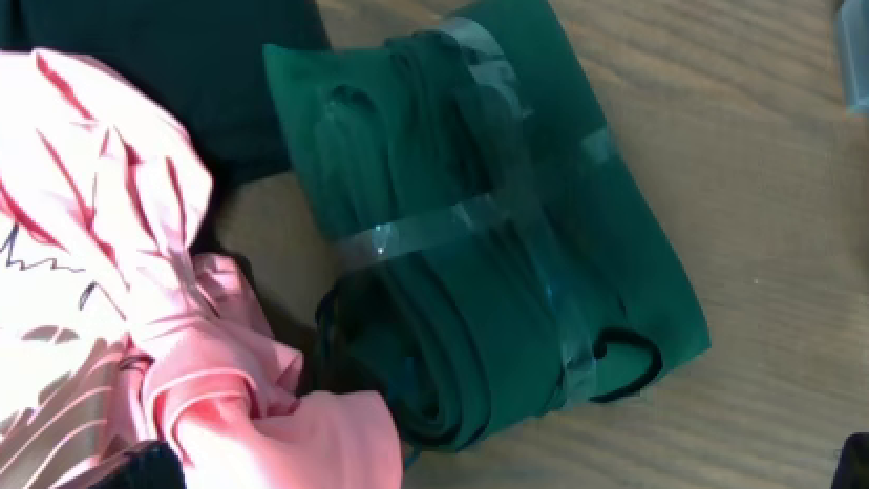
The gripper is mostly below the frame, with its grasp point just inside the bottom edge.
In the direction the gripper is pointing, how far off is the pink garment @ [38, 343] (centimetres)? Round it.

Roughly 11 centimetres

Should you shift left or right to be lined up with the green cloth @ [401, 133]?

Left

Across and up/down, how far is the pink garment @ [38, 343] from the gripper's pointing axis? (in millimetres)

148 millimetres left and 58 millimetres down

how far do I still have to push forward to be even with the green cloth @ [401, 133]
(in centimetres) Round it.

Roughly 16 centimetres

